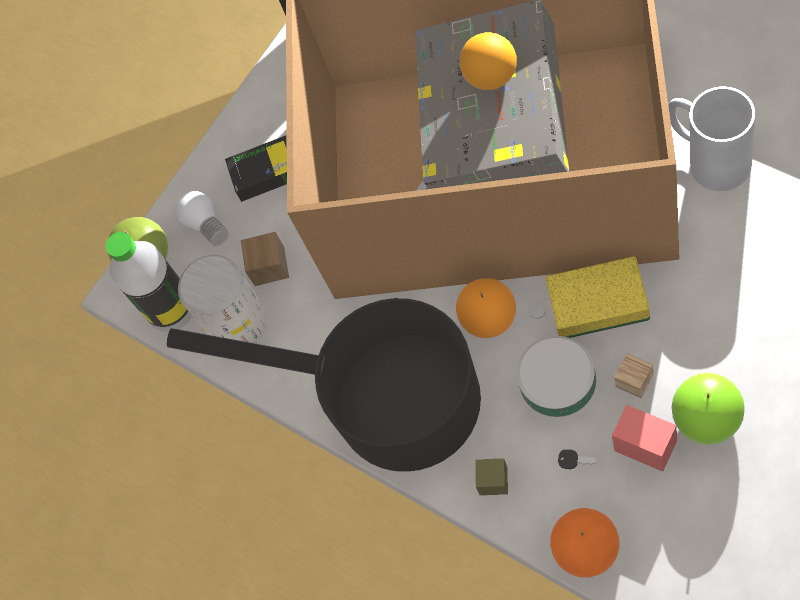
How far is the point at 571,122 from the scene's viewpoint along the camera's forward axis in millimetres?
1747

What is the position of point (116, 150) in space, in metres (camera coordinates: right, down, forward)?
(-0.510, -0.269, 2.624)

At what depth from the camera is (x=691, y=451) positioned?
155.7cm

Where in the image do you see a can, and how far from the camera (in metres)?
[221,299], 1.614 metres

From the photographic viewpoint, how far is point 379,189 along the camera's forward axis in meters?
1.76

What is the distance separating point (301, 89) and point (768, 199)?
1.785 feet

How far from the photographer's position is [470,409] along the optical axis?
1.57 m

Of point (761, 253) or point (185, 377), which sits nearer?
point (761, 253)

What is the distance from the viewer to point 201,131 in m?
2.61

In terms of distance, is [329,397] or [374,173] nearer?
[329,397]

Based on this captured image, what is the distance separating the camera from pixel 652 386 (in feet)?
5.23

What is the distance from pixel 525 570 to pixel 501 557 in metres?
0.04

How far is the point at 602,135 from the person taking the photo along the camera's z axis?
1732mm

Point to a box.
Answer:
(497, 117)

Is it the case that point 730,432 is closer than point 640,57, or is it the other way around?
point 730,432

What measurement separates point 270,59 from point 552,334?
53.6cm

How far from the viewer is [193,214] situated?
175.0 cm

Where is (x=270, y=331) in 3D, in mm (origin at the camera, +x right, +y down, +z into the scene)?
(-152, 37, 1710)

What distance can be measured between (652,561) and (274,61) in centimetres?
79.7
